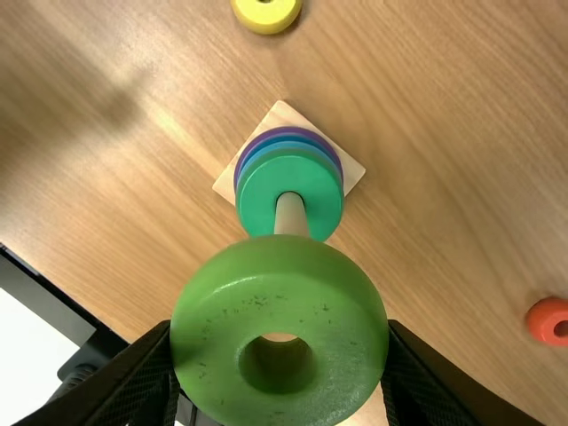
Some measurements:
Query: What is the depth separation between the spot at <336, 321> and the spot at <27, 63>, the farther of the two, in cm? A rough figure will do.
Result: ~18cm
Query: Distance from camera: which is greater, the spot at <284, 396> or the spot at <305, 112>?
Result: the spot at <305, 112>
Query: Compute the depth of the spot at <496, 125> in camera coordinates. (in cm) A rough figure will do.
Result: ~27cm
Query: The spot at <445, 204> is how far from the camera, in cm? A rough figure will do.
Result: ~28cm
Query: Compute the depth of the spot at <108, 168> in camera coordinates. (in cm) A rough figure will do.
Result: ~28cm
